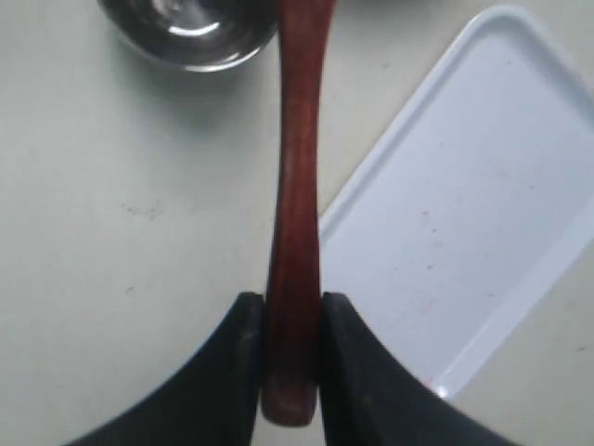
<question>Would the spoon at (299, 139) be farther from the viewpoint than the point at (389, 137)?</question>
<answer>No.</answer>
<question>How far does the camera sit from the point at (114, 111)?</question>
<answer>The camera is 235 mm from the point at (114, 111).</answer>
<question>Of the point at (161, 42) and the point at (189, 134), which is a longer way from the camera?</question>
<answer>The point at (189, 134), by depth.</answer>
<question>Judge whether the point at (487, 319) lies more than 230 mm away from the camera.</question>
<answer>Yes.</answer>
